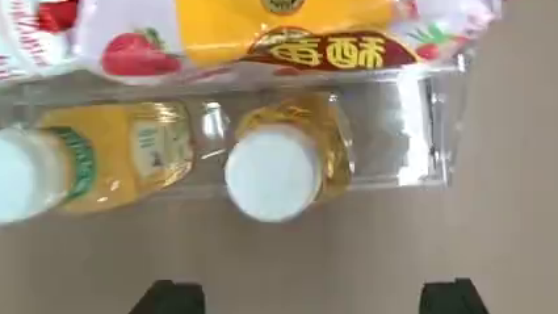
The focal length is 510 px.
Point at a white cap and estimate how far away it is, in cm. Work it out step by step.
Location: (272, 170)
Edges: (261, 127), (285, 219)
Apparent span = √((285 - 261)² + (219 - 127)²) = 95 px
Actual span ≈ 3.9 cm
Depth = focal length × actual span / apparent span = 510 × 3.9 / 95 = 20.9 cm
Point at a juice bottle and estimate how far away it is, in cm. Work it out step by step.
Location: (88, 159)
Edges: (61, 108), (76, 212)
Apparent span = √((76 - 61)² + (212 - 108)²) = 105 px
Actual span ≈ 5.6 cm
Depth = focal length × actual span / apparent span = 510 × 5.6 / 105 = 27.2 cm
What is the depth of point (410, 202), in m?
0.375
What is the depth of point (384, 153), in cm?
37.2
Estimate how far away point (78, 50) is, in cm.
19.3
